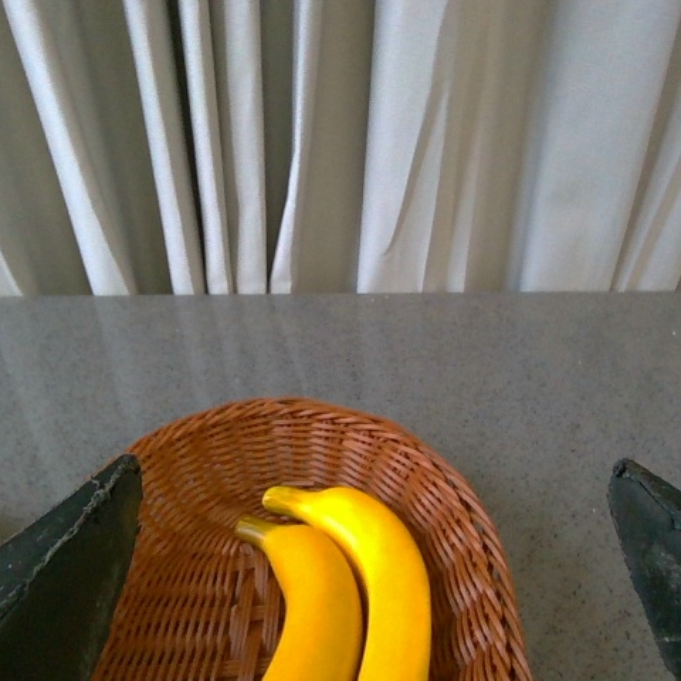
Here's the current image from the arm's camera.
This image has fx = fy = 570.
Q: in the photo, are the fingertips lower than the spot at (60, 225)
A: Yes.
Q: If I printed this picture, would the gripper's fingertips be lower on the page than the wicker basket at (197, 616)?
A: No.
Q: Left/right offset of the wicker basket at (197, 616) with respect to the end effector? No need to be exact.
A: It comes to 8 centimetres to the left.
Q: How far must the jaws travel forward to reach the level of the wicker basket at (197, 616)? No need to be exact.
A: 12 centimetres more.
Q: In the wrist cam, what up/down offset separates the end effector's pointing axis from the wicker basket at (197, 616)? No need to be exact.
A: Target offset 22 centimetres down.
